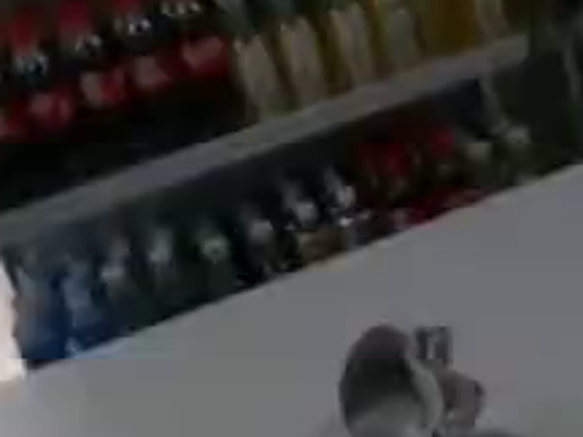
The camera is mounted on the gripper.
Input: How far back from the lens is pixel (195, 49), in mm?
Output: 1285 mm, roughly.
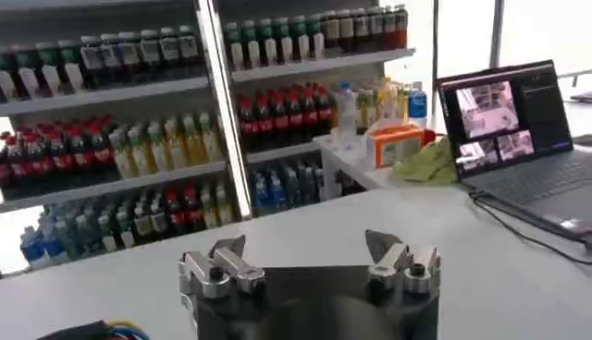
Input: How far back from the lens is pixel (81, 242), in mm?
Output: 1299 mm, roughly.
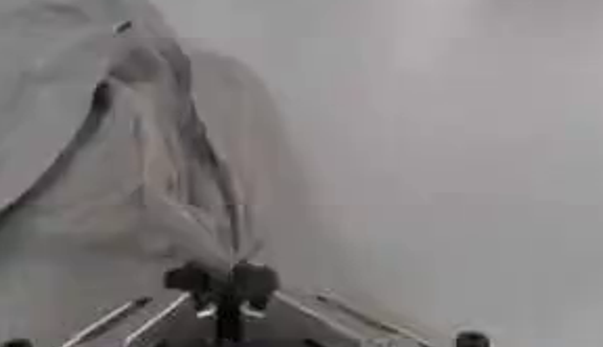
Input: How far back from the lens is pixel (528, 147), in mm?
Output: 367 mm, roughly.
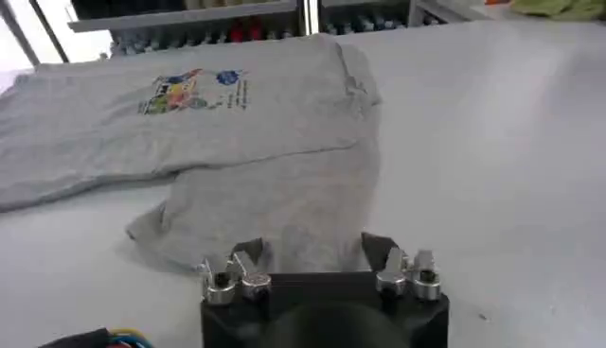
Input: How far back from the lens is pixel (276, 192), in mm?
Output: 279 mm, roughly.
